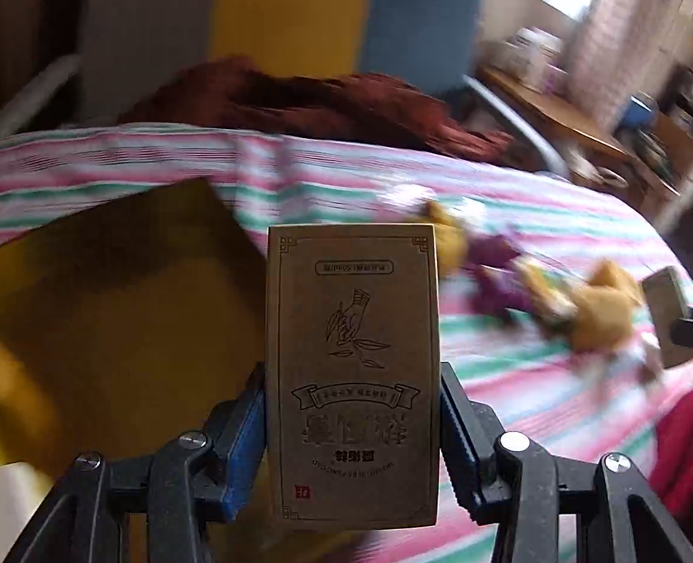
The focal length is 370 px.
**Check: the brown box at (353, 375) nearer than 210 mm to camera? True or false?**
True

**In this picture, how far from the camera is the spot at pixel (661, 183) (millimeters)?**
1279 mm

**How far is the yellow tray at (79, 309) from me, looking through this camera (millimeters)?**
233 mm

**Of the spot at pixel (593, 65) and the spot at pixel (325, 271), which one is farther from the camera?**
The spot at pixel (593, 65)

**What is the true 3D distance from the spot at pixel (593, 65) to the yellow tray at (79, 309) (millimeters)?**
1817 mm

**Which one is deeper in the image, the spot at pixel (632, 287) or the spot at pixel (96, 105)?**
The spot at pixel (96, 105)

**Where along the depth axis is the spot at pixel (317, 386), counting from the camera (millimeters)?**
106 mm

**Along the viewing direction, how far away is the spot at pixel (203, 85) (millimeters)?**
495 mm

